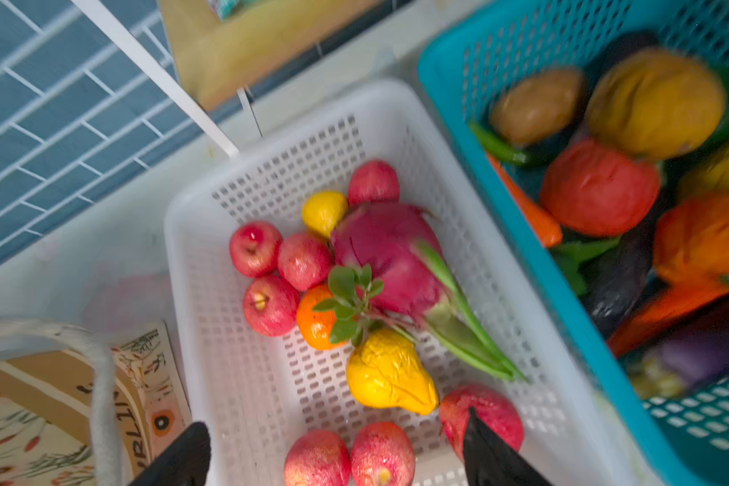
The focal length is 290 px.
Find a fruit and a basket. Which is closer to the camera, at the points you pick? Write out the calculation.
Fruit: at (382, 461), depth ≈ 23.5 cm
Basket: at (264, 391), depth ≈ 29.6 cm
Depths: 23.5 < 29.6
Answer: fruit
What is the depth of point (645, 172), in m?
0.22
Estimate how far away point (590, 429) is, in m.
0.17
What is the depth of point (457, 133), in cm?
23.3
